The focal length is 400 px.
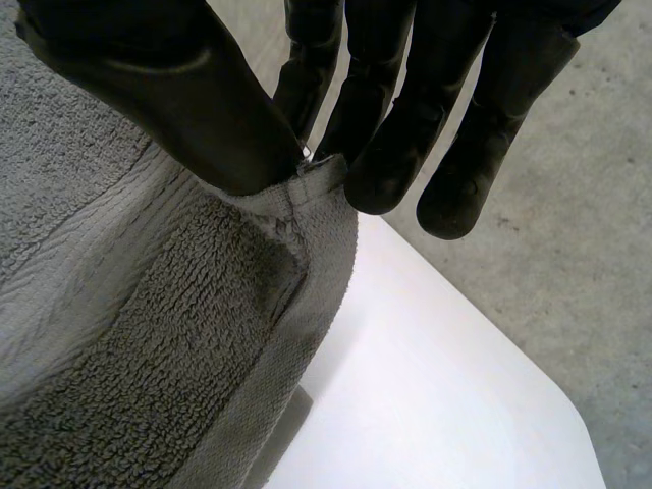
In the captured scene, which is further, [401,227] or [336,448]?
[401,227]

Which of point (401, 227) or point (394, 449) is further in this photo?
point (401, 227)

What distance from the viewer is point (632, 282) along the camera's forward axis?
1.543 feet

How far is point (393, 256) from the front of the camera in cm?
48.8

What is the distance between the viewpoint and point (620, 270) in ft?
1.549

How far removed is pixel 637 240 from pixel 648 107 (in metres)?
0.148

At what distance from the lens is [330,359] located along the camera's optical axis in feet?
0.862

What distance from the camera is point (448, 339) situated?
41.1 centimetres

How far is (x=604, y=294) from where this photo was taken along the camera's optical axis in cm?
48.4

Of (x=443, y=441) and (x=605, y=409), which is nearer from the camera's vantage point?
(x=443, y=441)

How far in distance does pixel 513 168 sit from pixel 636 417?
0.348m

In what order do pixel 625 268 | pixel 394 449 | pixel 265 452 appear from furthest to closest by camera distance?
pixel 625 268 > pixel 394 449 > pixel 265 452

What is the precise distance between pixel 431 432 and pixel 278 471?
0.449 ft

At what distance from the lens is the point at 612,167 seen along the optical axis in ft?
1.487

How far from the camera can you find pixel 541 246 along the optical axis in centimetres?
50.0

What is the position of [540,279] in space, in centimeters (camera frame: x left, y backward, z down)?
(-27.8, -50.9, 4.9)

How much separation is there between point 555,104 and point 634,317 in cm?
27.1

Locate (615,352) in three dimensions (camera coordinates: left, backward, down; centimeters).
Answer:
(-36.4, -49.3, 13.9)

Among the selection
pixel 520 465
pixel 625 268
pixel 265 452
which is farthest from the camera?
pixel 625 268

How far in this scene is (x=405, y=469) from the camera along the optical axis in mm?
234

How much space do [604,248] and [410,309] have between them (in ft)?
0.867

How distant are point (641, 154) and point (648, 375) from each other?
26.7 cm

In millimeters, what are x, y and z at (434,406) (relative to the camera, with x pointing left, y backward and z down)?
(-85, -302, 125)
